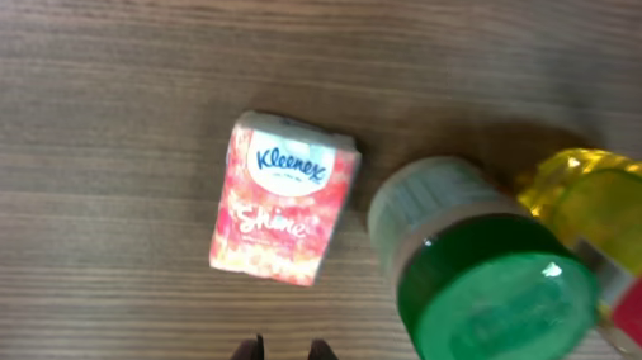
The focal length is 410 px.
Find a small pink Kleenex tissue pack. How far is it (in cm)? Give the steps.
Position in the image: (287, 200)
Edges: (268, 278), (300, 124)
Size in pixels = sqrt((300 - 268)**2 + (278 - 124)**2) = 157 px
True size ~ 7.5 cm
Depth = focal length * true size / size in pixels = 410 * 7.5 / 157 = 19.6 cm
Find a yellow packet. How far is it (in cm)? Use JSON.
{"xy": [632, 236], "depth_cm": 14.0}
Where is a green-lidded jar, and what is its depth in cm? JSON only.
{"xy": [492, 295], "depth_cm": 13.9}
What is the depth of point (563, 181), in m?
0.175
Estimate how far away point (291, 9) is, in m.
0.168
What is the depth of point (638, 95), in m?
0.192
